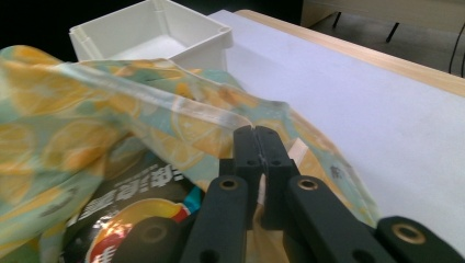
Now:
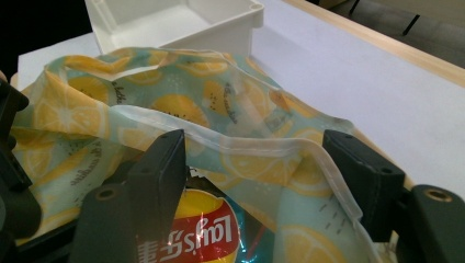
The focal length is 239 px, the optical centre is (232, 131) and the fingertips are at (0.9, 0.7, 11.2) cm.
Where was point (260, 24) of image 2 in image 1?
[230, 45]
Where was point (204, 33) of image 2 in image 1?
[180, 56]
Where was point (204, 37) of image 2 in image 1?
[180, 60]
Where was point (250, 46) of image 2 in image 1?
[225, 65]
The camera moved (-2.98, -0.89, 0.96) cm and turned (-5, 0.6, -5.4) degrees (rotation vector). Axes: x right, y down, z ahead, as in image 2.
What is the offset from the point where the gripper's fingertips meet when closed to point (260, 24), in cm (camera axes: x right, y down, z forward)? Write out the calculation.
In image 1: (230, 45)
Lens distortion: small
Corrected for the turn = (230, 45) rotated by (5, -0.6, 5.4) degrees = (237, 21)
Parallax in x = 237 − 260 = -23 px
Pixels from centre = 237 − 232 = 5 px
Depth = (focal length × move right − pixels from centre × move ahead) / parallax = (239 × (-2.98) − 5 × 0.96) / (-23) = (-712.22 − 4.8) / (-23) = -717.02 / (-23) = 31.2 cm
Right of the camera = (x − centre x) × depth / focal length = (260 − 232) × 31.2 / 239 = 3.7 cm
Down from the camera = (y − centre y) × depth / focal length = (24 − 131) × 31.2 / 239 = -14.0 cm
From the fingertips = (right, down, depth) − fingertips = (3.7, -14.0, 31.2) − (0.9, 0.7, 11.2) = (2.8, -14.7, 20.0) cm
Between the fingers? no
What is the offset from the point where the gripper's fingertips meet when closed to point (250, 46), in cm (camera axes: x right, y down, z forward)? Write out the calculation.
In image 1: (225, 65)
Lens distortion: small
Corrected for the turn = (225, 65) rotated by (5, -0.6, 5.4) degrees = (230, 41)
Parallax in x = 230 − 250 = -20 px
Pixels from centre = 230 − 232 = -2 px
Depth = (focal length × move right − pixels from centre × move ahead) / parallax = (239 × (-2.98) − (-2) × 0.96) / (-20) = (-712.22 − (-1.92)) / (-20) = -710.3 / (-20) = 35.5 cm
Right of the camera = (x − centre x) × depth / focal length = (250 − 232) × 35.5 / 239 = 2.7 cm
Down from the camera = (y − centre y) × depth / focal length = (46 − 131) × 35.5 / 239 = -12.6 cm
From the fingertips = (right, down, depth) − fingertips = (2.7, -12.6, 35.5) − (0.9, 0.7, 11.2) = (1.8, -13.3, 24.3) cm
Between the fingers? no
